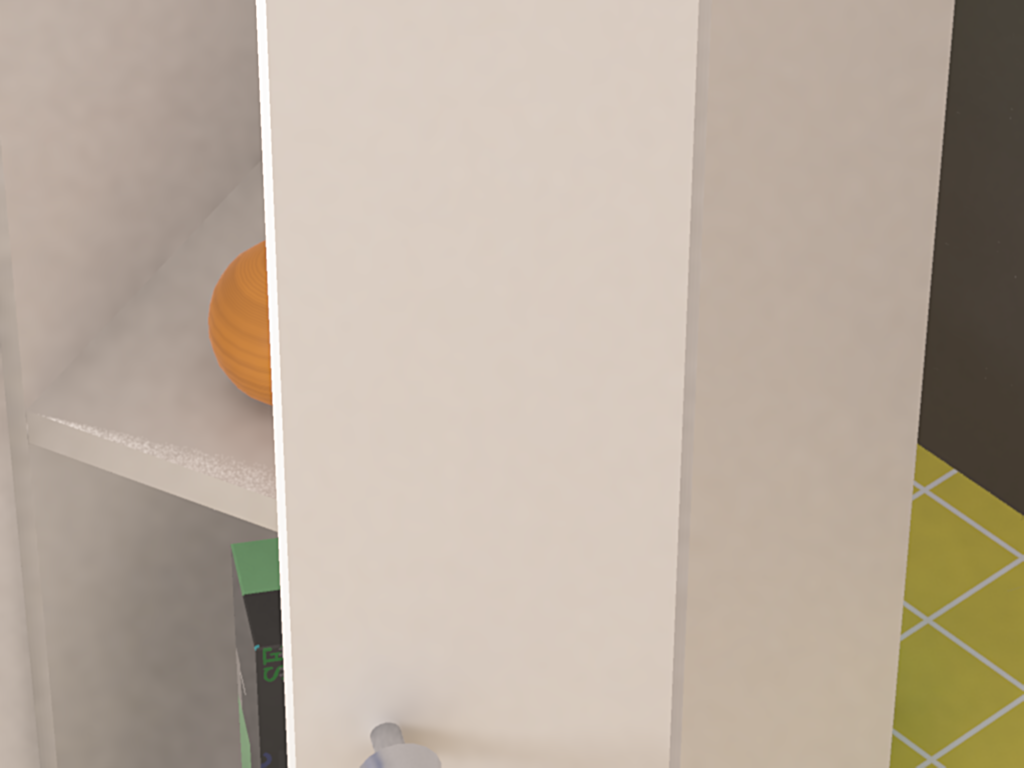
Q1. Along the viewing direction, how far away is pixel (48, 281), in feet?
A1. About 4.7 feet.

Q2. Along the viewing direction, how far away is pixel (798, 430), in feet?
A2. About 4.6 feet.

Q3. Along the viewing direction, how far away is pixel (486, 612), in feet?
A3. About 4.4 feet.

